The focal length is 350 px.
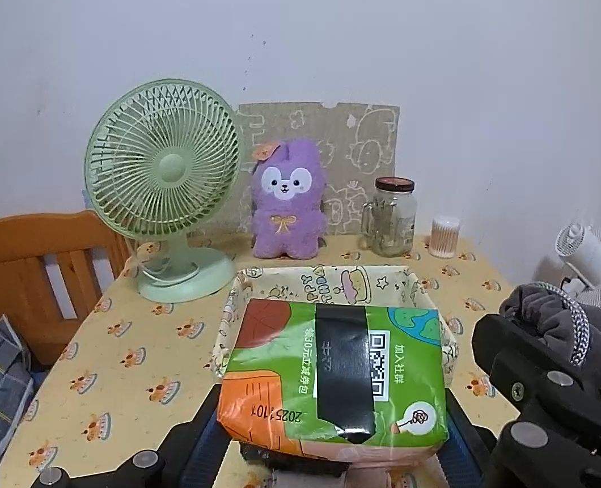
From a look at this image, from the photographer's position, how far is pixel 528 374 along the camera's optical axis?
0.073m

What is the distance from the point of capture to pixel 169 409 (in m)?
0.314

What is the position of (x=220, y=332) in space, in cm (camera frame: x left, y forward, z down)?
(6.7, 27.7, 7.2)

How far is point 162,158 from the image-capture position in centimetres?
39.3

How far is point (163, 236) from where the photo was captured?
1.518ft

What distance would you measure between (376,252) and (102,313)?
50.1 cm

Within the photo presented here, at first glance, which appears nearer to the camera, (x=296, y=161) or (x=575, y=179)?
(x=296, y=161)

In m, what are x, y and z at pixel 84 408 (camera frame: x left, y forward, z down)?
(0.249, 0.305, 0.171)

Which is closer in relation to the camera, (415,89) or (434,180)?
(415,89)

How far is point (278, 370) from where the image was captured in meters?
0.104

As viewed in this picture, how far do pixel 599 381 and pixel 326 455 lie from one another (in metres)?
0.096

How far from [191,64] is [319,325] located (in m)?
0.664

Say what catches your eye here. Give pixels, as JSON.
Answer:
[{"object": "bench", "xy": [13, 255]}]

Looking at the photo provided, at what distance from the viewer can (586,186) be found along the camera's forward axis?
70.6cm

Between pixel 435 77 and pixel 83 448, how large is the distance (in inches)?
32.42

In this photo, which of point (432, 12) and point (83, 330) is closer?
point (83, 330)

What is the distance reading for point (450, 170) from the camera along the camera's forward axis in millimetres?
700

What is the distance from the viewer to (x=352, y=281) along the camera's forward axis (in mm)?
386
